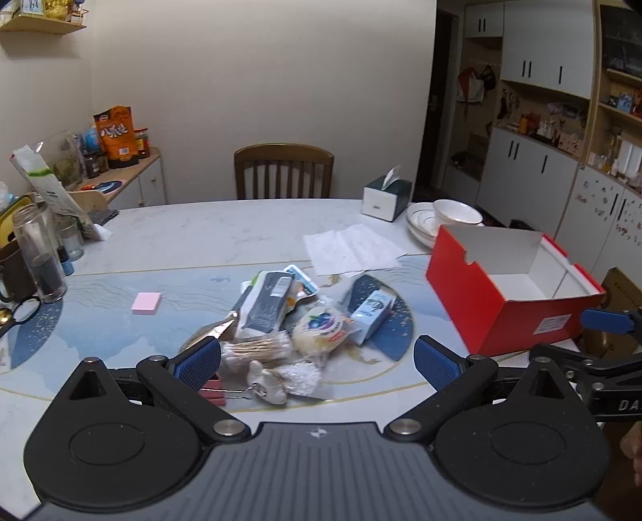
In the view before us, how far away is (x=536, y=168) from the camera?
5.896ft

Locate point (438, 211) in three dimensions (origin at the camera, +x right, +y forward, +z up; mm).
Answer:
(254, 591, 117)

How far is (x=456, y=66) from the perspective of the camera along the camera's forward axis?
2429mm

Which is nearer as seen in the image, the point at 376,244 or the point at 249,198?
the point at 376,244

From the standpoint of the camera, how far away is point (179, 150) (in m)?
1.223

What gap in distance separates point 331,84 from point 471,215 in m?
0.959

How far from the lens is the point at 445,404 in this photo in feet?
0.223

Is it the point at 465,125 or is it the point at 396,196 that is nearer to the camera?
the point at 396,196

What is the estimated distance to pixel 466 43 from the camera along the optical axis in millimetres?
2254

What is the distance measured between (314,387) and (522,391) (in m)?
0.272

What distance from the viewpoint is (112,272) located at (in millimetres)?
493

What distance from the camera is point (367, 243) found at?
0.627m

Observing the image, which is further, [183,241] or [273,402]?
[183,241]

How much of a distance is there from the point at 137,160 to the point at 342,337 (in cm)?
116.1

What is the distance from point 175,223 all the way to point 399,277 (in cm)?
52.5

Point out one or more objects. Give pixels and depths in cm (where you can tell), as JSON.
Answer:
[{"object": "small blue-and-white carton", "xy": [371, 317], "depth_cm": 40.1}, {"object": "dark packet", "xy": [267, 307], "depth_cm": 37.0}, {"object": "round wrapped bun", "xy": [319, 331], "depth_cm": 35.6}, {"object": "pink notepad", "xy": [147, 303], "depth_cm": 42.1}, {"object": "glass jar", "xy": [38, 257]}, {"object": "table", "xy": [225, 229], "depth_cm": 65.5}]

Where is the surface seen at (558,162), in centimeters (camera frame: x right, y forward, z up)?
(175.0, 156.9, 76.1)

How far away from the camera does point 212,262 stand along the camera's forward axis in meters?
0.544
